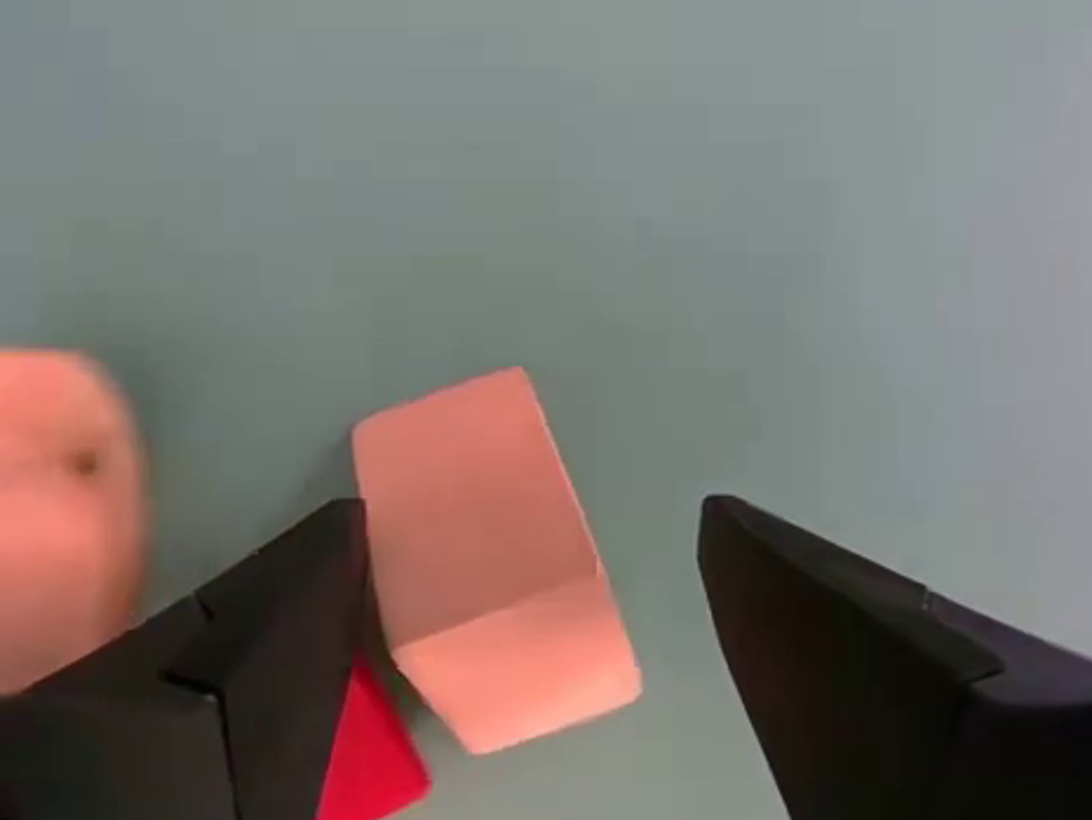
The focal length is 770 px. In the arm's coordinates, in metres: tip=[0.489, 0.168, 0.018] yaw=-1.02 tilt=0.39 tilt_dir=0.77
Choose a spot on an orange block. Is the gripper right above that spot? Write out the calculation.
Orange block: pixel (513, 652)
Going straight down, the gripper lands at: (552, 536)
Gap right in the image ~ -0.005 m
Gap up in the image ~ -0.013 m
Image right, in the arm's axes = (cos(yaw), sin(yaw)) = (cos(-1.02), sin(-1.02)) = (0.523, -0.852)
Image up, in the arm's axes = (-sin(yaw), cos(yaw)) = (0.852, 0.523)
Move = gap right * image right + gap up * image up = -0.005 * (0.523, -0.852) + (-0.013) * (0.852, 0.523) = (-0.014, -0.003) m
Target = tip + move = (0.489, 0.168) + (-0.014, -0.003) = (0.475, 0.165) m
Length of the move = sqrt((-0.014)**2 + (-0.003)**2) = 0.014 m
Lined up (within 0.02 m)? 0.014 < 0.02, so yes
